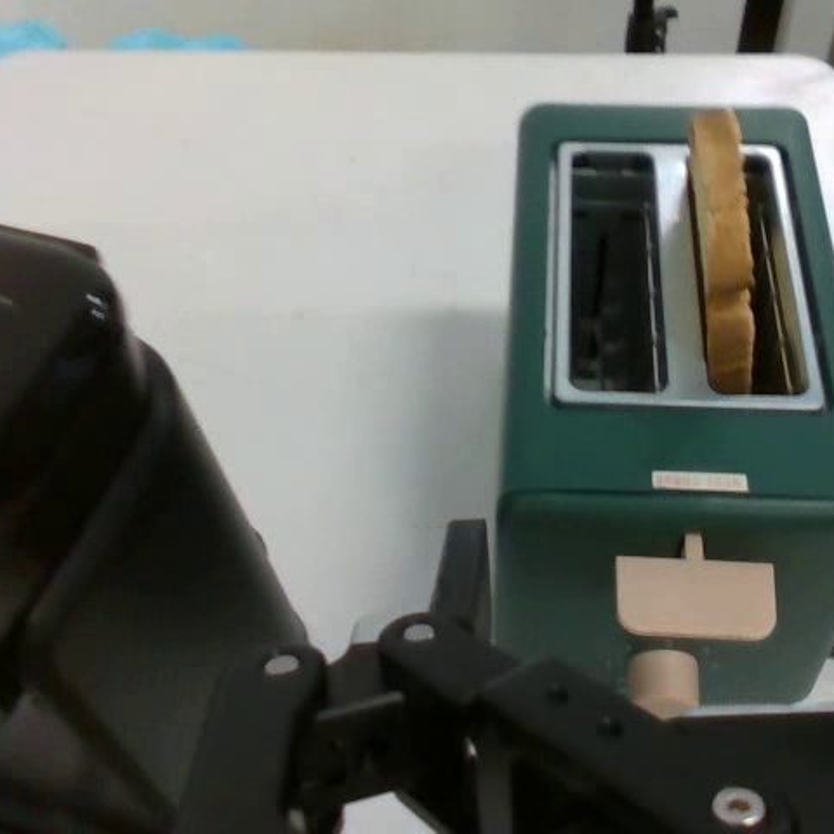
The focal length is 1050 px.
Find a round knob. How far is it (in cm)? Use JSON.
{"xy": [661, 675], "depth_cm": 39.2}
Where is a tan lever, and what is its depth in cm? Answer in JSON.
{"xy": [697, 595], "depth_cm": 32.4}
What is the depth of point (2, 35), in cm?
84.7
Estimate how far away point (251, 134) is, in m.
0.693
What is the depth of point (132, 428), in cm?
29.3
